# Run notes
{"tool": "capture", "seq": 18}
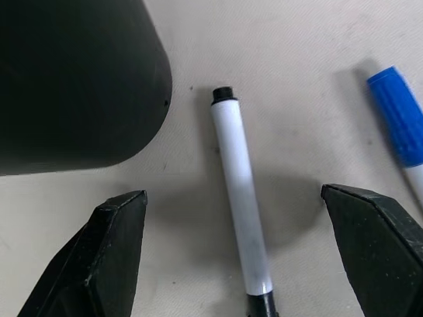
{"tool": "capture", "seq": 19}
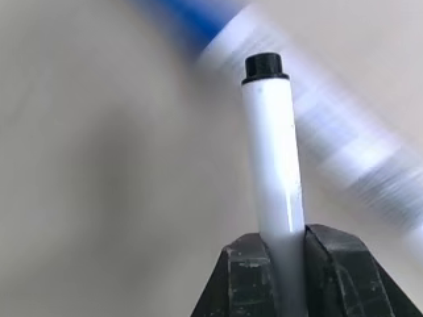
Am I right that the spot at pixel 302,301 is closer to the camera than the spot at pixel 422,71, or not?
Yep.
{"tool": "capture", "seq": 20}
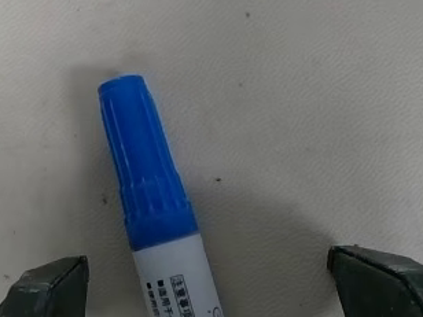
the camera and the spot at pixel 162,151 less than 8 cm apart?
Nope.
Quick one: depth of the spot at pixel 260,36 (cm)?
12.3 cm.
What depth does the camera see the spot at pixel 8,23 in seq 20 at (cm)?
12.2 cm.
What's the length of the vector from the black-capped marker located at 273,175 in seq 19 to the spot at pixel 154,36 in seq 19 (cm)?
7.7 cm.
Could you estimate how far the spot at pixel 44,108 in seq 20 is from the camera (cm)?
11.9 cm.
